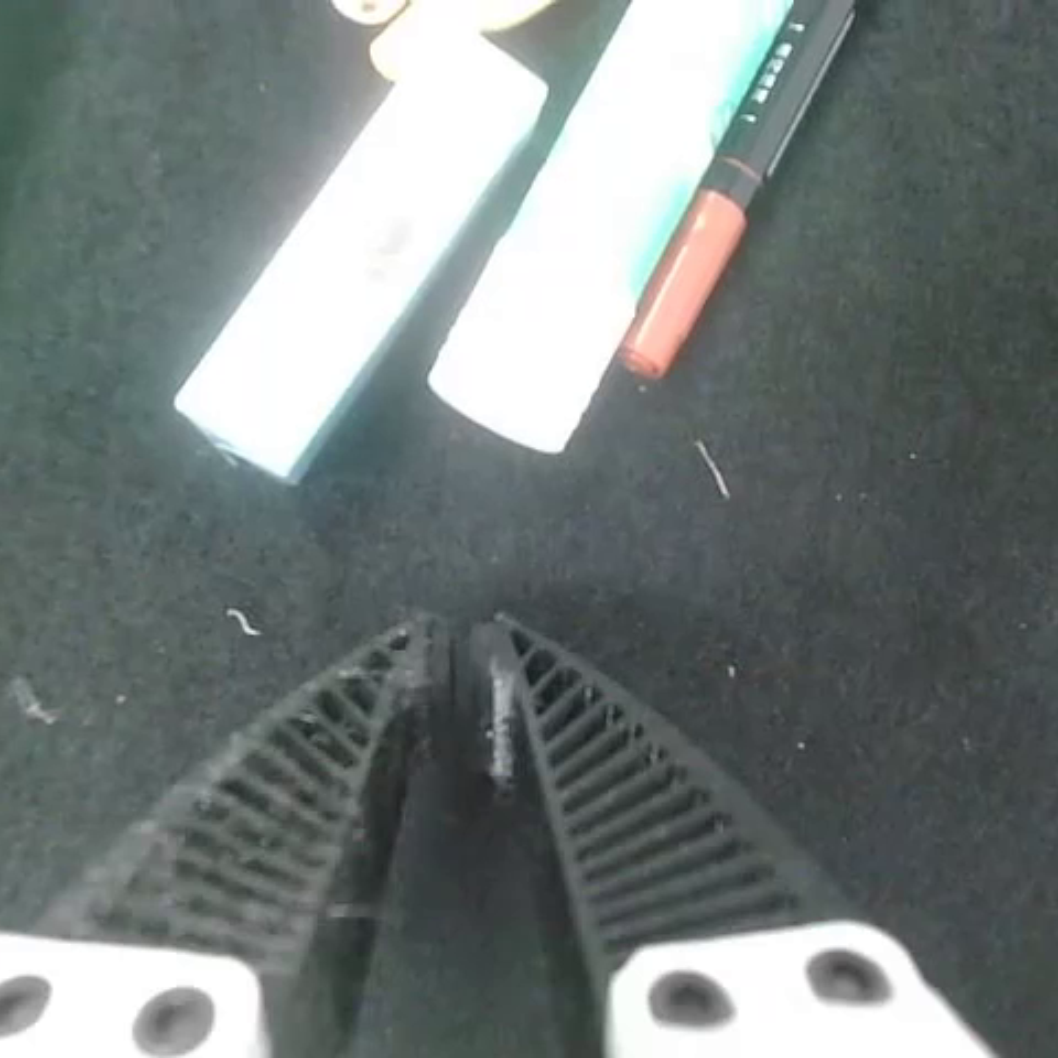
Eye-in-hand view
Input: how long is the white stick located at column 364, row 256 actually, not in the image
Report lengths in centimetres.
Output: approx. 6.3cm
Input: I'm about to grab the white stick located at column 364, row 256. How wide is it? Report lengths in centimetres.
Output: approx. 1.7cm
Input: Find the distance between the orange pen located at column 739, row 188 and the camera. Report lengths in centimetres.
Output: approx. 14.4cm
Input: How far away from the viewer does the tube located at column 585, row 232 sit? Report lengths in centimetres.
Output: approx. 13.1cm
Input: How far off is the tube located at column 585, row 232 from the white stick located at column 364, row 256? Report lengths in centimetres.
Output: approx. 2.9cm
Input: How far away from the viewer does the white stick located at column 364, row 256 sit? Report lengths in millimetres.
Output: approx. 126mm
